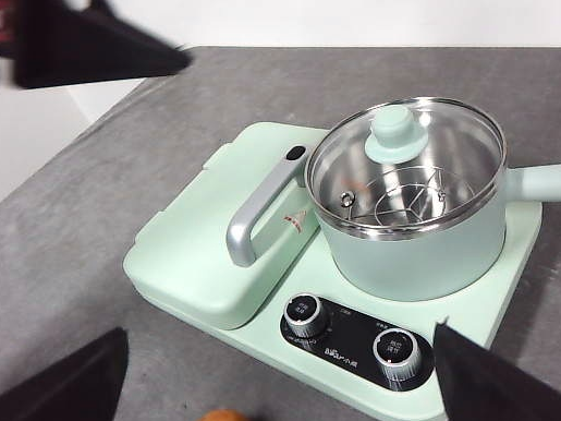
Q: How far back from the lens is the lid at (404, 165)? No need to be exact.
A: 380 mm
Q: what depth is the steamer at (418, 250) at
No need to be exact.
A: 355 mm
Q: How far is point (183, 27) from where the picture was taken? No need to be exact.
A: 1065 mm
